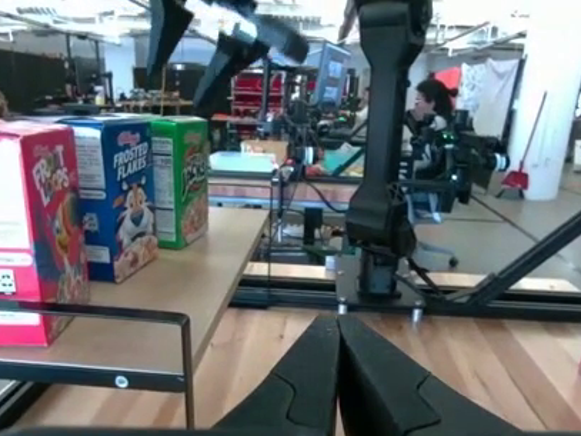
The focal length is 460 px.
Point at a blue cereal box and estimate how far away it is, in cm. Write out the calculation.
Position in the image: (113, 137)
Edge pixels: (104, 116), (132, 273)
Apparent size = √((132 − 104)² + (273 − 116)²) = 159 px
True size ≈ 12.5 cm
Depth = focal length × true size / apparent size = 460 × 12.5 / 159 = 36.2 cm
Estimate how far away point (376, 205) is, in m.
0.617
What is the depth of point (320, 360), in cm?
7.9
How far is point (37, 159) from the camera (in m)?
0.252
